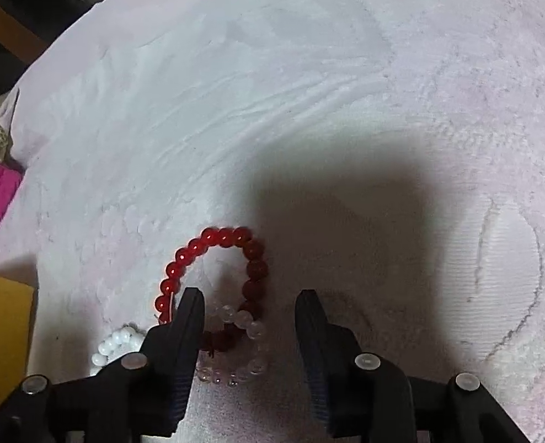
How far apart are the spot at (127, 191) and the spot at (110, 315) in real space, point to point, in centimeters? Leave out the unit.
9.2
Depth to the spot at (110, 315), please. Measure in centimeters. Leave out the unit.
19.1
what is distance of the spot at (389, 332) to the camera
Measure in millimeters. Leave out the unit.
113
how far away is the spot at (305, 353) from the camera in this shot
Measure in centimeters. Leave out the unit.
9.7
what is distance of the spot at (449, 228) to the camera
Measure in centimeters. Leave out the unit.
11.7
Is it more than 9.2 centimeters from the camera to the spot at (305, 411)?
Yep.
